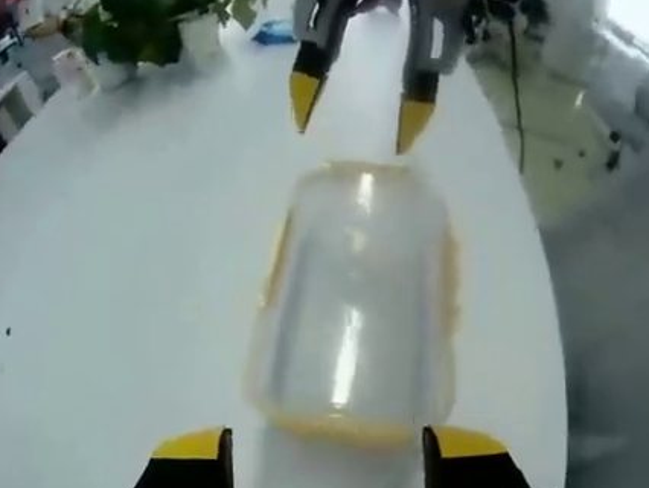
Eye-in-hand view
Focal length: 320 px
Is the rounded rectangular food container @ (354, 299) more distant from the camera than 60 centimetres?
no
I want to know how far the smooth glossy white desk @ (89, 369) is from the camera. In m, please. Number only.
0.22
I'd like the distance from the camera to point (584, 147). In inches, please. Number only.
65
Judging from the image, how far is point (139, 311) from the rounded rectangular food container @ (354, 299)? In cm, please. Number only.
19
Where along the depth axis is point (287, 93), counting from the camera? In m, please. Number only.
0.45
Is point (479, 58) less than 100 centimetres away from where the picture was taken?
no
